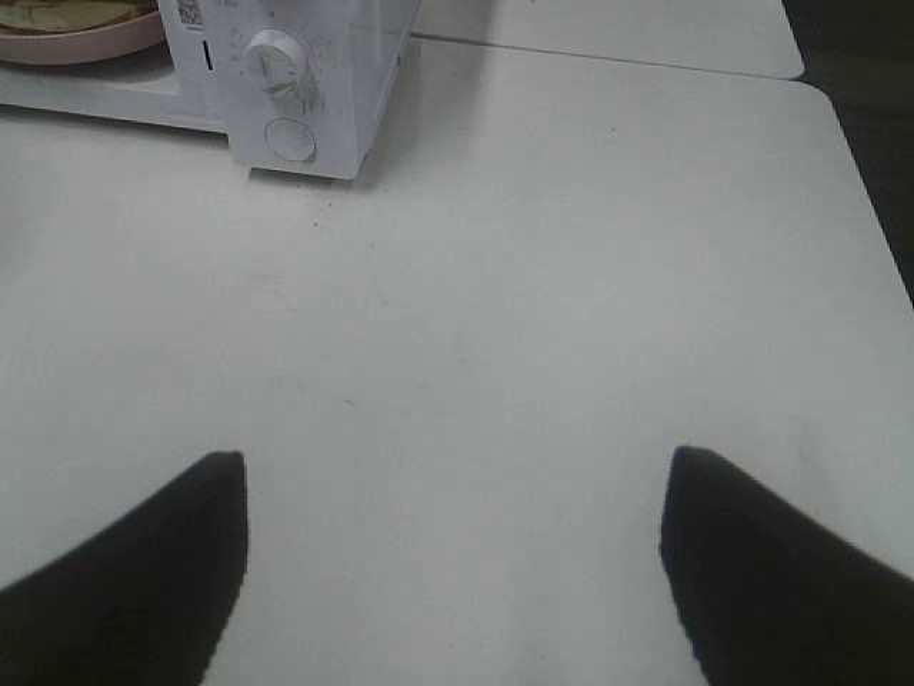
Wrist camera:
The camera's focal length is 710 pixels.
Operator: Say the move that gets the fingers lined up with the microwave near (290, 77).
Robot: 3.8 inches left and 2.0 inches up
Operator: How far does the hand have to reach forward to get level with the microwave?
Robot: About 14.8 inches
